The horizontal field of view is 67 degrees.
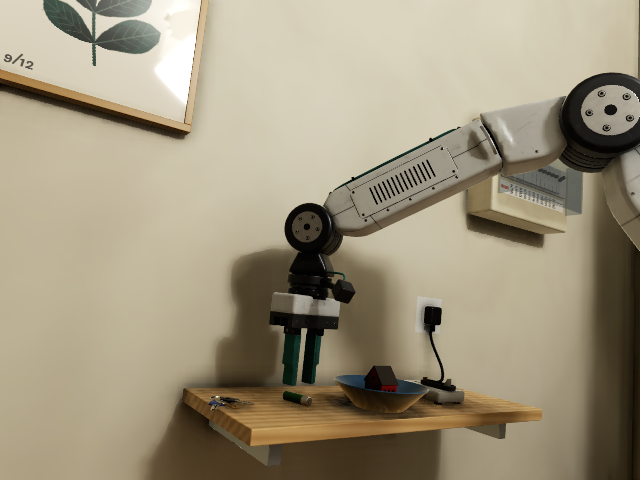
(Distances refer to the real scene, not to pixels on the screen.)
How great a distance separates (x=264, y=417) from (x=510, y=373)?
834mm

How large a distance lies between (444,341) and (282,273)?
1.488 feet

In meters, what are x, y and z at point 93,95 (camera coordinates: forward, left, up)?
(0.693, 0.324, 0.207)

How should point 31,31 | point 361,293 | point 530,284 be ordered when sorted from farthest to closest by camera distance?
point 530,284 → point 361,293 → point 31,31

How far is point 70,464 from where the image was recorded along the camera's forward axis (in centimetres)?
66.8

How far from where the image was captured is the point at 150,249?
0.744m

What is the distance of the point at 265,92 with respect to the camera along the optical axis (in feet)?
2.862

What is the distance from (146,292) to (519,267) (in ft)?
3.150

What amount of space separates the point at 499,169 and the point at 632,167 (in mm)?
160

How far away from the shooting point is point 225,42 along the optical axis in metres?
0.833

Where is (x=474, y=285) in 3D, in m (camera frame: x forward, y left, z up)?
(1.173, -0.374, -0.110)

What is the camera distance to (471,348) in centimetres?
115.5

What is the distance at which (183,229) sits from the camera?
0.775 meters

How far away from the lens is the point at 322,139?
938 mm

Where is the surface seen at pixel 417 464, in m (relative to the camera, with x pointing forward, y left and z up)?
(1.037, -0.209, -0.481)

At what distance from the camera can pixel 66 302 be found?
67.6cm

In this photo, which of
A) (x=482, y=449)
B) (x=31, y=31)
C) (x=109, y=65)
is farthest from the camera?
(x=482, y=449)

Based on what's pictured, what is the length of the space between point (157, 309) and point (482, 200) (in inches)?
30.06

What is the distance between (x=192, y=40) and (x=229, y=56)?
74 mm

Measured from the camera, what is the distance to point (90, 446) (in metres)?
0.683

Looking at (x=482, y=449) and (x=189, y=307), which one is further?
(x=482, y=449)

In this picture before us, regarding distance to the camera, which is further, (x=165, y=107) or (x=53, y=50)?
(x=165, y=107)
